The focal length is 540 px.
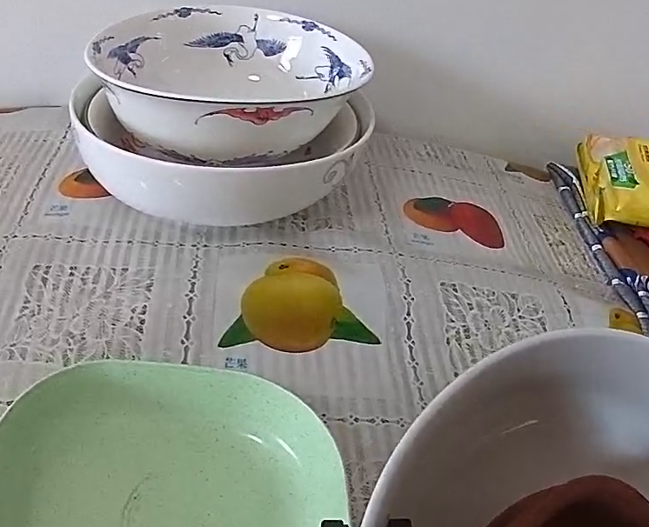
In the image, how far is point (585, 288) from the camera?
0.38 meters

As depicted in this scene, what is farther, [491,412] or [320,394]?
[320,394]

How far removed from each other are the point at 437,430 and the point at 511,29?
1.449 feet

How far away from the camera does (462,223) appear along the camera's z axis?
1.324ft

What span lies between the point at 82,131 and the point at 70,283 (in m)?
0.09

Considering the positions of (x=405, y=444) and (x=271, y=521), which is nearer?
(x=405, y=444)

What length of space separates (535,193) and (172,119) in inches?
13.44

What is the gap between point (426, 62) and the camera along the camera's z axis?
0.45 metres

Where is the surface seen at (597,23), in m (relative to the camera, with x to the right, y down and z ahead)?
(0.246, -0.246, 0.430)

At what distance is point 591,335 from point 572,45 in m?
0.44

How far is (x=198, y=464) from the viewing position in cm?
20.6

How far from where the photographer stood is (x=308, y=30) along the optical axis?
1.241 ft

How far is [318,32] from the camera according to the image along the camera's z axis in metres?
0.38

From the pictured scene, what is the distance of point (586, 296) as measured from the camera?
37.1 cm

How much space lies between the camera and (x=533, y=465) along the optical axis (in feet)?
0.40

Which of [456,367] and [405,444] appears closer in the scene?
[405,444]

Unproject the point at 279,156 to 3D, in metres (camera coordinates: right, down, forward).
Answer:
(-0.026, -0.063, 0.310)

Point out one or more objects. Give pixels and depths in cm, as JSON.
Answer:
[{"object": "green plate", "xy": [147, 510], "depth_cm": 18.8}, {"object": "counter", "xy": [95, 301], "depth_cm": 27.4}, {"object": "white bowl", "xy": [599, 405], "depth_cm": 12.4}]
